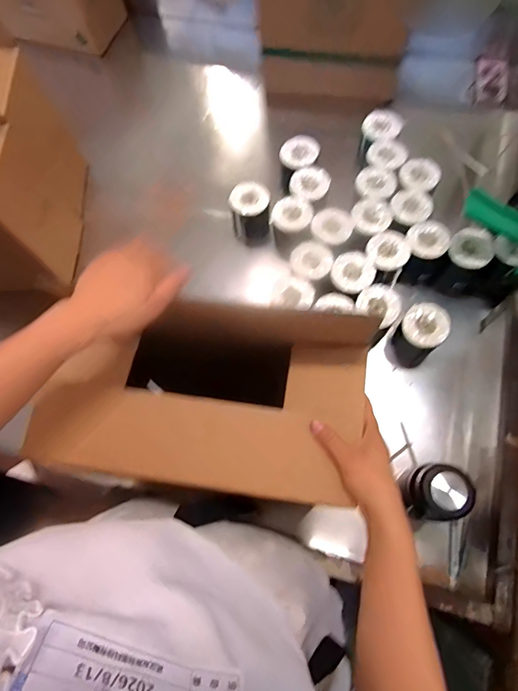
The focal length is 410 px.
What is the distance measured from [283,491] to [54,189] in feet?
2.846

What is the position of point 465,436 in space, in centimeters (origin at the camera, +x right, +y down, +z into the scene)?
(44.6, 19.6, 88.0)

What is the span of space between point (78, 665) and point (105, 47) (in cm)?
163.5

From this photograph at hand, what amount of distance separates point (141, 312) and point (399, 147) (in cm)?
85.0

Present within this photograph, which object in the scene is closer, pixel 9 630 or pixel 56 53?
pixel 9 630

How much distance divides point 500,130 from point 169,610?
1.435 metres

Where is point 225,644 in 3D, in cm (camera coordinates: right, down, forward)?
(-2.2, 19.7, 26.9)

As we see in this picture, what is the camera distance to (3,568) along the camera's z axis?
0.254 meters

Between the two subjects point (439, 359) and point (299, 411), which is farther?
point (439, 359)

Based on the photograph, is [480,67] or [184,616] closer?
[184,616]

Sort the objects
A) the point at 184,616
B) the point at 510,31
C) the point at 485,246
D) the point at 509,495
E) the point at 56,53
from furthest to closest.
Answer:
the point at 56,53 > the point at 510,31 > the point at 485,246 > the point at 509,495 > the point at 184,616

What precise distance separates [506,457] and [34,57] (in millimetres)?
1691

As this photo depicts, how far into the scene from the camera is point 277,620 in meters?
0.332

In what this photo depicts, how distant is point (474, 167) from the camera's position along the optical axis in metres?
1.044

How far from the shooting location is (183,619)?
273 mm

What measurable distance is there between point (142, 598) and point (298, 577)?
0.896ft

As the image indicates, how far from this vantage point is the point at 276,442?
0.489m

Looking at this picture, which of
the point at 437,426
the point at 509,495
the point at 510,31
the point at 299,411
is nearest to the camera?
the point at 299,411

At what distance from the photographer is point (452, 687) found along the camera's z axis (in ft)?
4.171

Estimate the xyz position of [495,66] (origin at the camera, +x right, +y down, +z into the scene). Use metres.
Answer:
(0.669, -0.787, 1.150)

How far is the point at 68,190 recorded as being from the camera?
0.982 metres

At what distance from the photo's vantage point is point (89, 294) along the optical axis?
0.414 meters

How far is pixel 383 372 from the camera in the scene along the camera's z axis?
108.6cm
